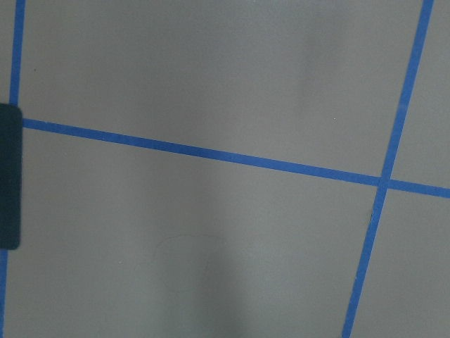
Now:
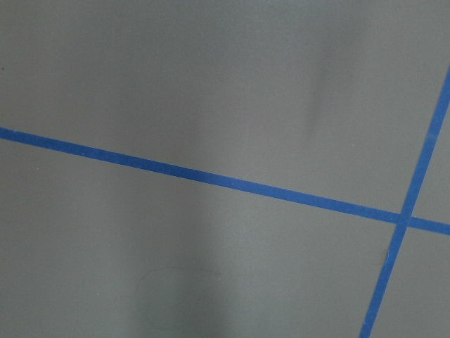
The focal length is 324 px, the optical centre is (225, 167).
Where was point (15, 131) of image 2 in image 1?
[45, 122]
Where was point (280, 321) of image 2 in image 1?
[281, 279]
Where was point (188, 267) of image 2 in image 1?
[197, 234]
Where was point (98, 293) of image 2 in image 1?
[120, 262]
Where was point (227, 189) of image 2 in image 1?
[228, 162]
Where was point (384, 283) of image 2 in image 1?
[371, 240]
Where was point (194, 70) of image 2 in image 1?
[194, 61]
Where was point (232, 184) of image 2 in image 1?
[232, 159]
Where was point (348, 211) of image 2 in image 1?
[334, 177]
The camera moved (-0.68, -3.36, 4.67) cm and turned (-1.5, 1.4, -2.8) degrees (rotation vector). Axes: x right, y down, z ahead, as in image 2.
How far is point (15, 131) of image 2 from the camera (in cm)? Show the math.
Same point in image 1: (45, 122)
Lens distortion: small
Corrected for the turn = (45, 122) rotated by (1.5, -1.4, 2.8) degrees = (36, 104)
Shift in y = 104 - 131 = -27 px
Pixels from centre = 104 - 167 = -63 px
Depth = (focal length × move down - pixels from centre × move ahead) / shift = (324 × (-3.36) - (-63) × 4.67) / (-27) = (-1088.64 - (-294.21)) / (-27) = -794.43 / (-27) = 29.4 cm
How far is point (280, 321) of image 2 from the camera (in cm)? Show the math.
Same point in image 1: (281, 279)
Lens distortion: small
Corrected for the turn = (281, 279) rotated by (1.5, -1.4, 2.8) degrees = (267, 272)
Shift in y = 272 - 321 = -49 px
Pixels from centre = 272 - 167 = 105 px
Depth = (focal length × move down - pixels from centre × move ahead) / shift = (324 × (-3.36) - 105 × 4.67) / (-49) = (-1088.64 - 490.35) / (-49) = -1578.99 / (-49) = 32.2 cm
